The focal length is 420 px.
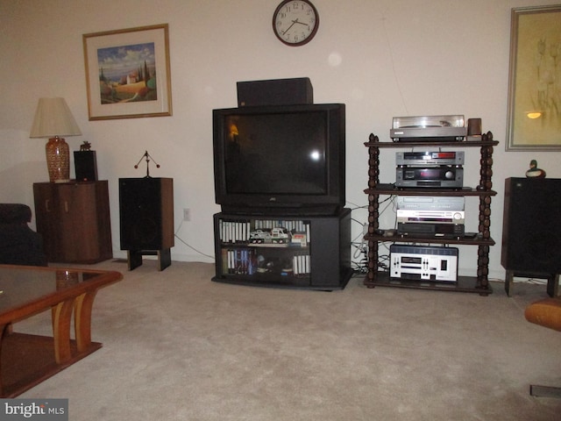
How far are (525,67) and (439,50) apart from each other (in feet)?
1.92

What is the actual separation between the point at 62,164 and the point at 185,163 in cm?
108

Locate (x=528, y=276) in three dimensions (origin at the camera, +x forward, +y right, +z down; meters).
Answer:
(2.82, 1.66, 0.44)

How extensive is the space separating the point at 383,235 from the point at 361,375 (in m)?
1.37

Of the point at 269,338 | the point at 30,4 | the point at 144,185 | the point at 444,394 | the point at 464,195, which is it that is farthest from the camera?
the point at 30,4

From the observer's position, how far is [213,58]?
11.7 feet

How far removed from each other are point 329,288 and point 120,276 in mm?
1381

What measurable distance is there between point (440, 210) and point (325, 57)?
146 centimetres

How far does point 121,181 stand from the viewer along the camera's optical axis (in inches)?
134

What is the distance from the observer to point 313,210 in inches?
115

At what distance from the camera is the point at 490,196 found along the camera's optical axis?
108 inches

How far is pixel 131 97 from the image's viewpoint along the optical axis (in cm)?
380

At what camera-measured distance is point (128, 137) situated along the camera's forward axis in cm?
387

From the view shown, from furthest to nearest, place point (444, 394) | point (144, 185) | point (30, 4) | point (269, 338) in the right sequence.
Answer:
1. point (30, 4)
2. point (144, 185)
3. point (269, 338)
4. point (444, 394)

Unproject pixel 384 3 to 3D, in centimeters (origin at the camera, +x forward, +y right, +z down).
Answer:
(313, 77, -154)

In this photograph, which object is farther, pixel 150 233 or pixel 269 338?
pixel 150 233

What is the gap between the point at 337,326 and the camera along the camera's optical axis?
7.34ft

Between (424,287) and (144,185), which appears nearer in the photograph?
(424,287)

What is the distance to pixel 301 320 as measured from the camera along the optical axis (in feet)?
7.66

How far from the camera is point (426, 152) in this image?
110 inches

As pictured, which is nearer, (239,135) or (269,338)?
(269,338)

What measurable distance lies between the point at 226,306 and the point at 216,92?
6.21 feet

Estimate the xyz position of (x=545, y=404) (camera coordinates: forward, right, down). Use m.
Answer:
(1.49, 0.93, 0.68)
